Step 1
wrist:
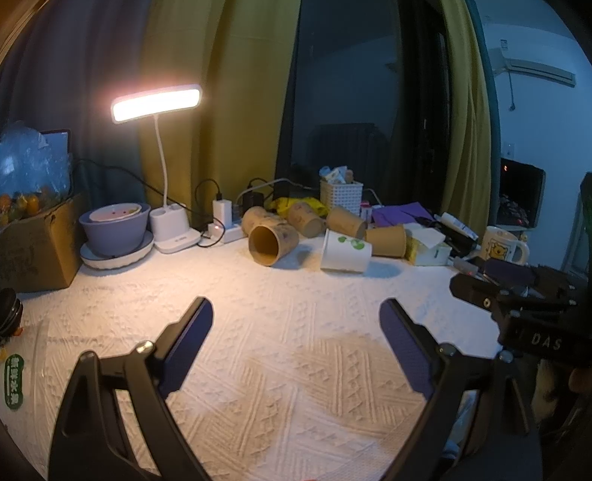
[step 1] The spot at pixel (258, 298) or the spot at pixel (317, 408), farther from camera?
The spot at pixel (258, 298)
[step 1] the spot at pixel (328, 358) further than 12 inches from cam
Nope
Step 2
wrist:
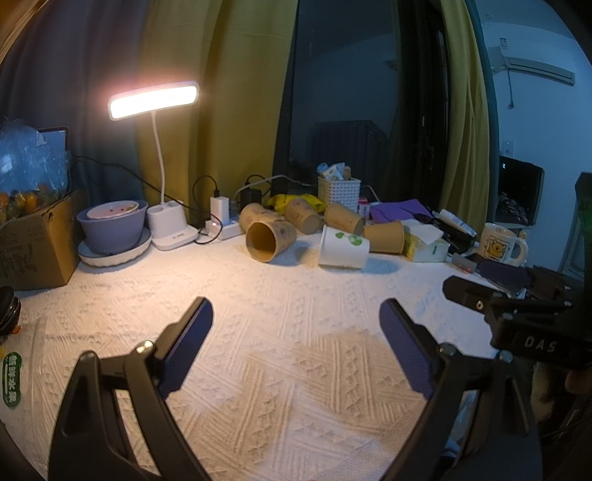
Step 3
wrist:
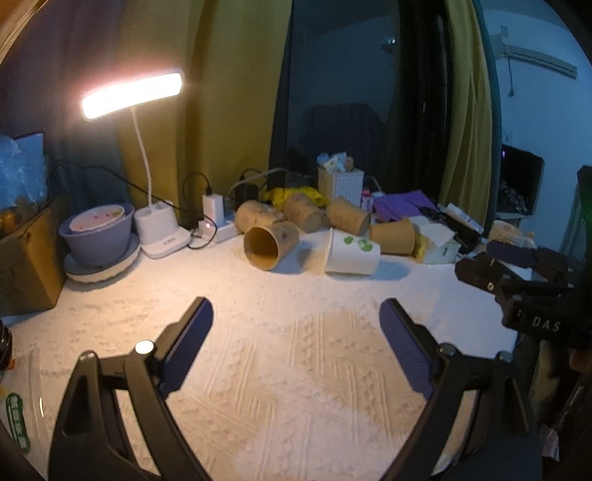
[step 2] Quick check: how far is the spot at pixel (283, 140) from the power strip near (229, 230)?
About 12.3 inches
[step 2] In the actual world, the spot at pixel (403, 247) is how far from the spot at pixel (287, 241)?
About 9.6 inches
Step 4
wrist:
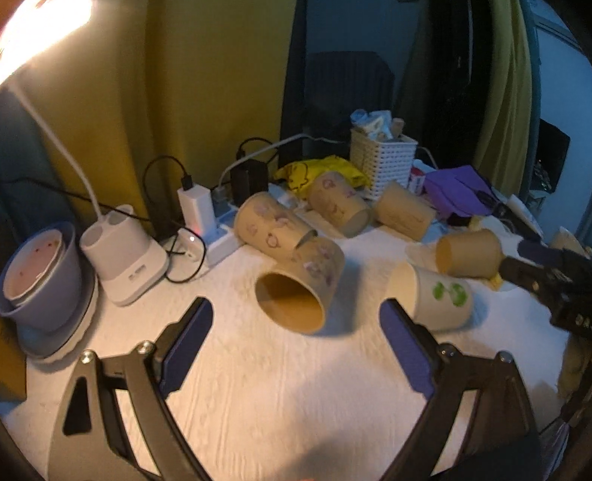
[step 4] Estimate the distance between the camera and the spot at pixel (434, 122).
About 31.6 inches
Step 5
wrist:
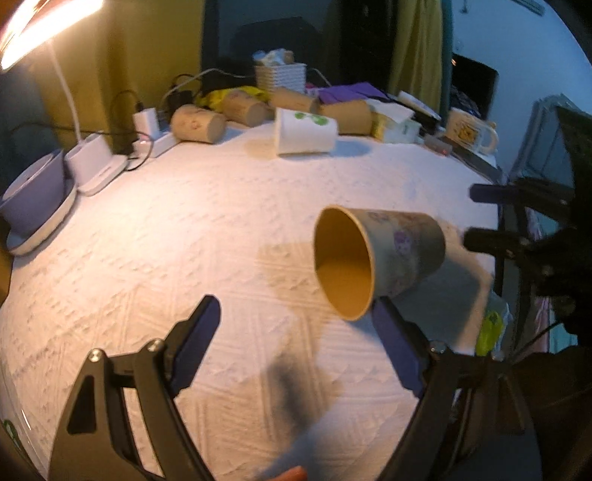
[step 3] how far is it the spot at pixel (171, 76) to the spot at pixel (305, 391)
About 16.3 inches
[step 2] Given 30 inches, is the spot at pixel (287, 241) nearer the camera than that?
Yep
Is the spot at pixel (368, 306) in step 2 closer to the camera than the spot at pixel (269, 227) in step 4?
Nope
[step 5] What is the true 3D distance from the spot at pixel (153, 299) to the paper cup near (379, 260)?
About 6.5 inches
